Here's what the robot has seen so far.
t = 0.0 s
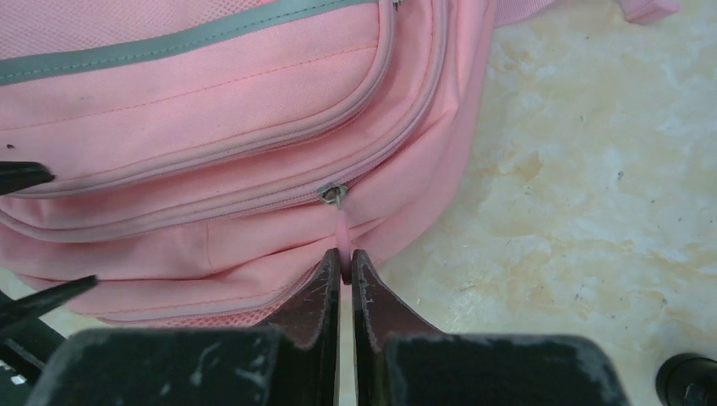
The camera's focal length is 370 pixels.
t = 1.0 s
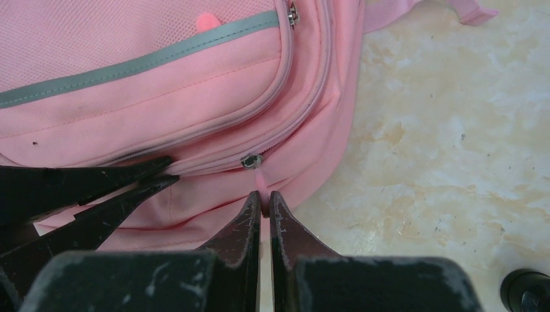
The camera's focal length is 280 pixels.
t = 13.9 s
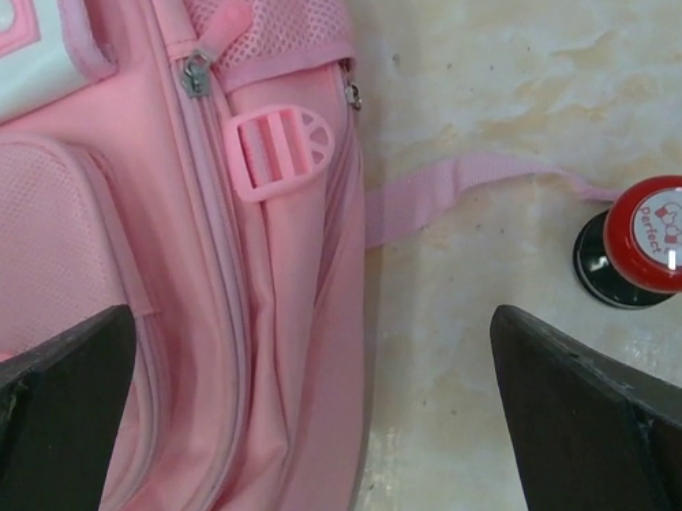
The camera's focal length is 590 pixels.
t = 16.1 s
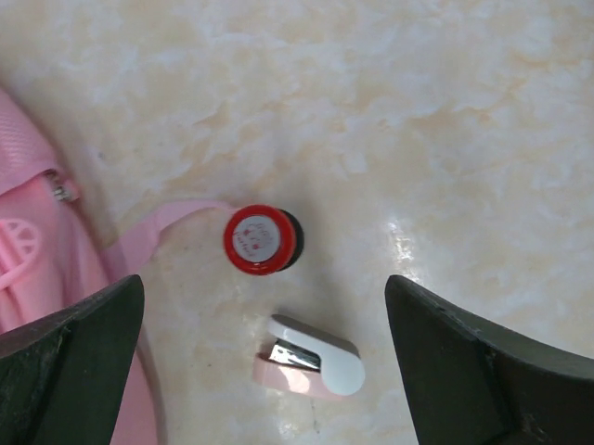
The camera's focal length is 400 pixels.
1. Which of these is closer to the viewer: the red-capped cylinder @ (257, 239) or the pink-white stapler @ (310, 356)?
the red-capped cylinder
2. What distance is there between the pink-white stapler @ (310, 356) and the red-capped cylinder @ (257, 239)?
~9.1 cm
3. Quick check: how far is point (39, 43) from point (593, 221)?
~40.0 cm
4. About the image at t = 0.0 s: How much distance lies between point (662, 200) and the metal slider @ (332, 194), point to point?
~21.6 cm
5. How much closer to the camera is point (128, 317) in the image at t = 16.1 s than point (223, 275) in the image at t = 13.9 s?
8.0 cm
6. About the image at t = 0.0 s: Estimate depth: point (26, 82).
~16.4 cm
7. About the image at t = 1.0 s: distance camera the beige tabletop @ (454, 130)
~24.3 cm
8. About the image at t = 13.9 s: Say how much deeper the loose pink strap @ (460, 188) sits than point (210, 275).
~6.1 cm
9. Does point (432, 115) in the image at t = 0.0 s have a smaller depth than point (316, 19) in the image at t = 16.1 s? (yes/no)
yes
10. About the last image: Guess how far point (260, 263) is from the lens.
~19.5 cm
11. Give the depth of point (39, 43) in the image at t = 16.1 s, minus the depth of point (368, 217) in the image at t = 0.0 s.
10.9 cm
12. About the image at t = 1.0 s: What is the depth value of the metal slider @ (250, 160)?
~18.0 cm
